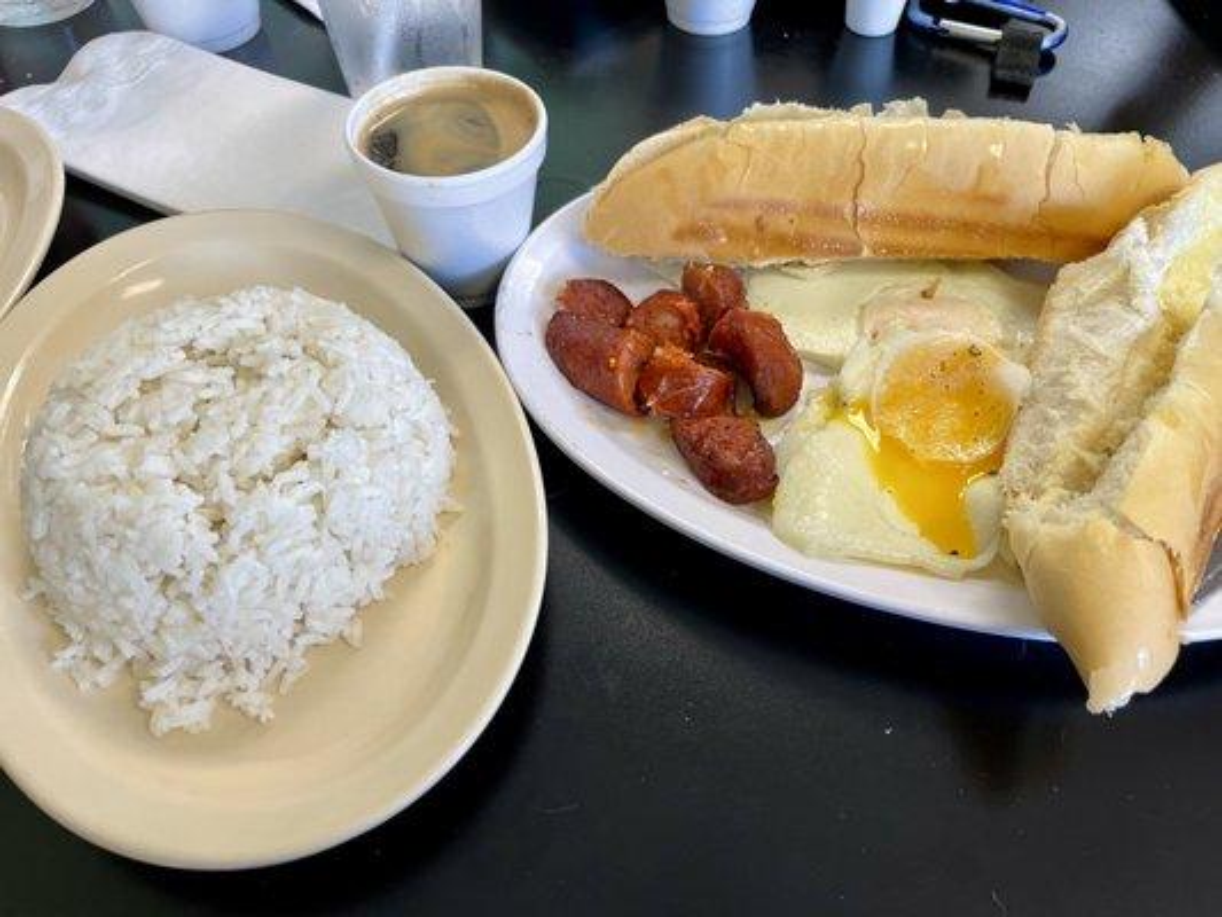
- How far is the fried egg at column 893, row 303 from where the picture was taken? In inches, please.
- around 23.0 inches
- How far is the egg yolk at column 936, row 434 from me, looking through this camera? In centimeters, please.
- around 53.5 centimeters
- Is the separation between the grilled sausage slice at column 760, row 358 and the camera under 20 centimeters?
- no
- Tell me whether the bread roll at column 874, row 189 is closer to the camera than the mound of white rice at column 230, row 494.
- no
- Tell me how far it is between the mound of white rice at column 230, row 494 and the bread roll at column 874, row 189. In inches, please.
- around 10.0 inches
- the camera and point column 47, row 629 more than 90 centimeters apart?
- no
